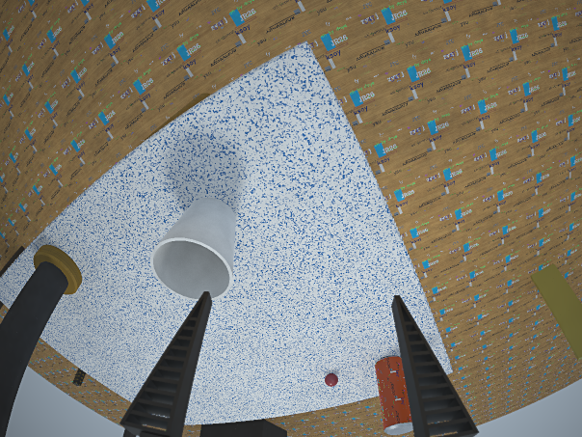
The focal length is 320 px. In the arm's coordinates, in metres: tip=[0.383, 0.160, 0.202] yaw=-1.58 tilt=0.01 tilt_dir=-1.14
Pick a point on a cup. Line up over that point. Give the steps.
Cup: at (195, 260)
Going straight down, the gripper lands at: (305, 149)
Gap right in the image ≈ -0.117 m
Gap up in the image ≈ -0.109 m
Image right, in the arm's axes = (cos(yaw), sin(yaw)) = (cos(-1.58), sin(-1.58)) = (-0.009, -1.000)
Image up, in the arm's axes = (-sin(yaw), cos(yaw)) = (1.000, -0.009)
Move = gap right × image right + gap up × image up = -0.117 × (-0.009, -1.000) + (-0.109) × (1.000, -0.009) = (-0.108, 0.118) m
New position = tip + move = (0.383, 0.160) + (-0.108, 0.118) = (0.275, 0.278) m
Length of the move = √((-0.108)² + 0.118²) = 0.160 m
Already lined up (within 0.02 m)? 0.160 ≥ 0.02, so no
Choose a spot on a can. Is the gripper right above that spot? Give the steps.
Can: at (393, 396)
Going straight down, the gripper lands at: (305, 149)
Gap right in the image ≈ 0.141 m
Gap up in the image ≈ -0.364 m
Image right, in the arm's axes = (cos(yaw), sin(yaw)) = (cos(-1.58), sin(-1.58)) = (-0.009, -1.000)
Image up, in the arm's axes = (-sin(yaw), cos(yaw)) = (1.000, -0.009)
Move = gap right × image right + gap up × image up = 0.141 × (-0.009, -1.000) + (-0.364) × (1.000, -0.009) = (-0.365, -0.138) m
New position = tip + move = (0.383, 0.160) + (-0.365, -0.138) = (0.018, 0.022) m
Length of the move = √((-0.365)² + (-0.138)²) = 0.390 m
Lined up (within 0.02 m)? 0.390 ≥ 0.02, so no
